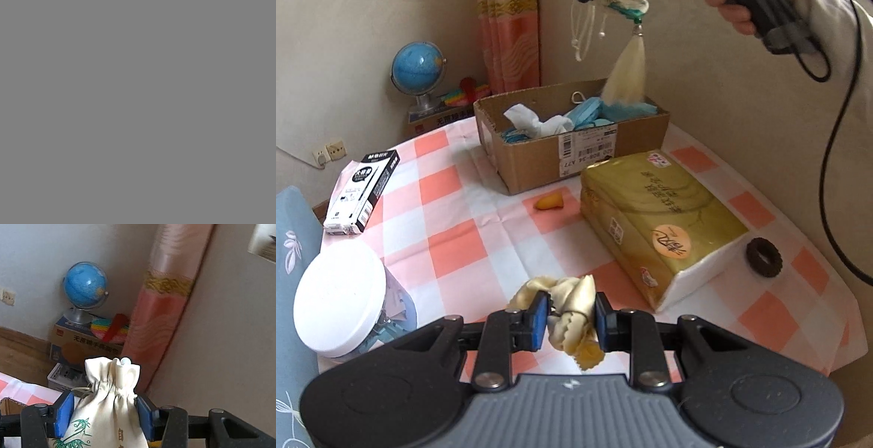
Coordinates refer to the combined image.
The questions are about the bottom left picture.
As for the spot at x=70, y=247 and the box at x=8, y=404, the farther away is the spot at x=70, y=247.
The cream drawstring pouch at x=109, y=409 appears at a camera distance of thirteen centimetres.
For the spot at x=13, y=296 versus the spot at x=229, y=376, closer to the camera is the spot at x=229, y=376.
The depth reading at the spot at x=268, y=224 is thirty-four centimetres.
